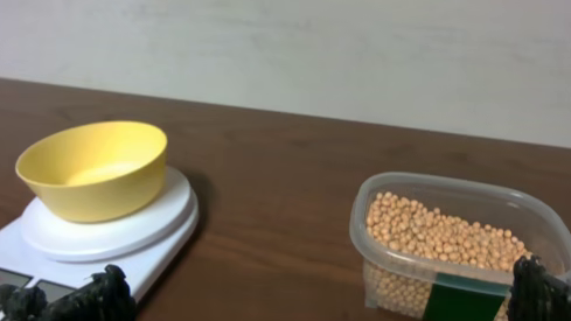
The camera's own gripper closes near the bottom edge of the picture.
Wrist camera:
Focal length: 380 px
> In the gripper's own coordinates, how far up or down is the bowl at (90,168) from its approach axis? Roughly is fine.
Down by 0.08 metres.
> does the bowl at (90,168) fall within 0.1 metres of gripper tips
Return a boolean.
False
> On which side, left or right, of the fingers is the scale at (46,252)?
Left.
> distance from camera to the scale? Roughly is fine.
0.30 metres.
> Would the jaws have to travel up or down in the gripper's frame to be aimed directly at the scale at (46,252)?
Down.
